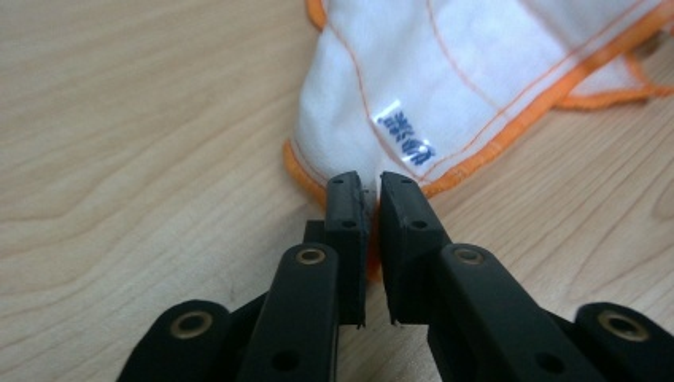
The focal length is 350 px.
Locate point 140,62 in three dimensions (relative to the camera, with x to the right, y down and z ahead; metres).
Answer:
(-0.087, -0.057, 0.152)

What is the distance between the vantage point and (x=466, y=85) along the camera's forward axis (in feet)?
0.457

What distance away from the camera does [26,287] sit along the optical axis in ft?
0.348

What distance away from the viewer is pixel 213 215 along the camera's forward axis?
4.65 inches

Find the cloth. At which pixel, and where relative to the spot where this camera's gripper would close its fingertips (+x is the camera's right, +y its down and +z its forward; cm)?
(461, 88), offset (3.9, -4.8, 2.2)

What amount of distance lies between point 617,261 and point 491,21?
0.107 metres

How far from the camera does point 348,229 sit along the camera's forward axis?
75 mm

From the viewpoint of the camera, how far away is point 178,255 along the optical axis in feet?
0.366

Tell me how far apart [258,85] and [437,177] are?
8.4 cm

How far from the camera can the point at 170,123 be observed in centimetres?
13.6

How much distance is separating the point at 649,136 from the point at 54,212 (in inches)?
8.88

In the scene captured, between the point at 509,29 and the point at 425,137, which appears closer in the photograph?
the point at 425,137

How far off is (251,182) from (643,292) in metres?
0.133

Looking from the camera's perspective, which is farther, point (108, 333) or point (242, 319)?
point (108, 333)

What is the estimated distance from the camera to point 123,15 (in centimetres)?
16.6

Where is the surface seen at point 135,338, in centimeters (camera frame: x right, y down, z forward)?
(-5.9, 4.3, 10.0)

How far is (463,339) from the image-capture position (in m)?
0.063

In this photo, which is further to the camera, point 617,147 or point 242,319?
point 617,147
